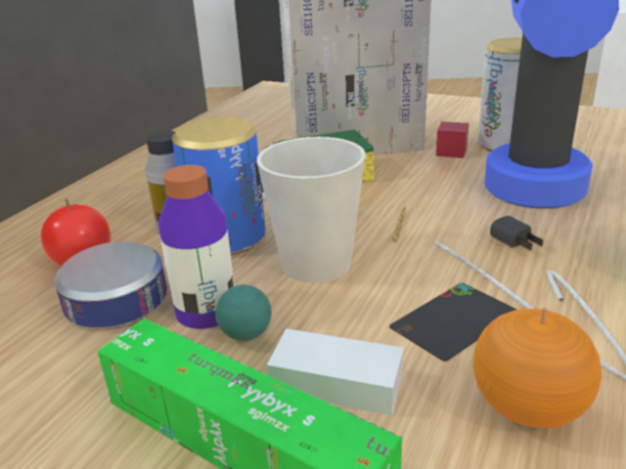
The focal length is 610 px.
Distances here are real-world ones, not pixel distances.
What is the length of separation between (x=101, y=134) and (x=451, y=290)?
2.139ft

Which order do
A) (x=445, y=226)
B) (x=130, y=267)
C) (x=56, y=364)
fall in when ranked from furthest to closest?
(x=445, y=226) → (x=130, y=267) → (x=56, y=364)

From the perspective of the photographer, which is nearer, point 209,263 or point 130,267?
point 209,263

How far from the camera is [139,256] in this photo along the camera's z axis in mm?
496

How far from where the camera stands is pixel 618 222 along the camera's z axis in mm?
582

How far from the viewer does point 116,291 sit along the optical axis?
455mm

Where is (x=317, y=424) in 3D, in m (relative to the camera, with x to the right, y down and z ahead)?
(0.002, 0.098, 0.317)

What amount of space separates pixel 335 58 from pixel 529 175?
24.8 centimetres

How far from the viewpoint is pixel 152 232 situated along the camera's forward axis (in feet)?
1.99

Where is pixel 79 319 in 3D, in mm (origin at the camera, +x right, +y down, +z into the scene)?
(-179, 65, 463)

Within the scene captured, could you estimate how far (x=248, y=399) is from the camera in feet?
1.10

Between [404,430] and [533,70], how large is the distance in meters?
0.37

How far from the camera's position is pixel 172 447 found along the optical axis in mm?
365

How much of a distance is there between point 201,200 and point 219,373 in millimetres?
131

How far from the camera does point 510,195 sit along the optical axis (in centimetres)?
61.7

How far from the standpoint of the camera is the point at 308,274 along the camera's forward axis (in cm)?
51.0

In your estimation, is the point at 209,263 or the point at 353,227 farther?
the point at 353,227
